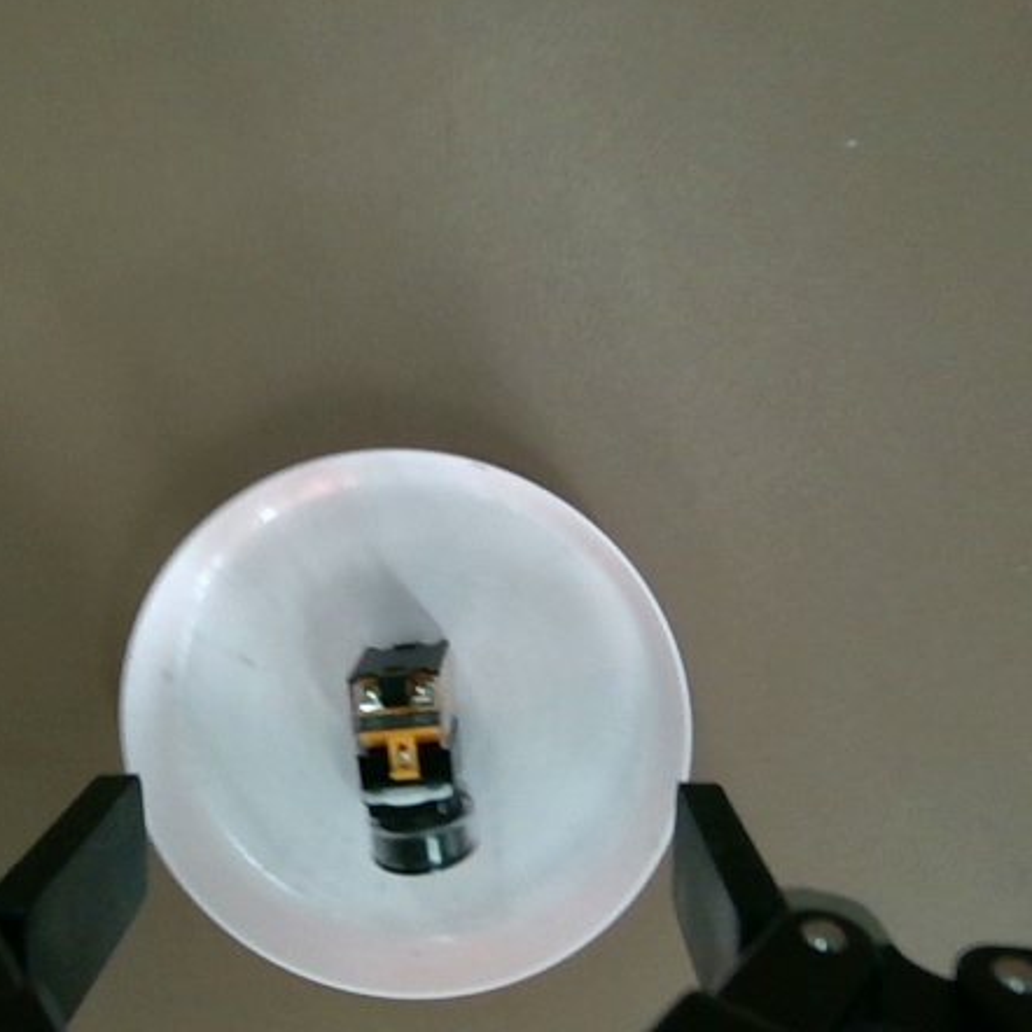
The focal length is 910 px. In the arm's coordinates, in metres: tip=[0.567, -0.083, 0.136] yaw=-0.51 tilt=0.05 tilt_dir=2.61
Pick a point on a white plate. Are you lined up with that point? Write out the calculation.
White plate: pixel (381, 547)
Spot straight below the gripper: (462, 610)
Offset right in the image ≈ -0.026 m
Offset up in the image ≈ 0.021 m
Image right, in the arm's axes = (cos(yaw), sin(yaw)) = (cos(-0.51), sin(-0.51)) = (0.873, -0.488)
Image up, in the arm's axes = (-sin(yaw), cos(yaw)) = (0.488, 0.873)
Move = offset right × image right + offset up × image up = -0.026 × (0.873, -0.488) + 0.021 × (0.488, 0.873) = (-0.012, 0.031) m
Target = tip + move = (0.567, -0.083) + (-0.012, 0.031) = (0.555, -0.052) m
Length of the move = √((-0.012)² + 0.031²) = 0.033 m
Lined up (within 0.02 m)? 0.033 ≥ 0.02, so no
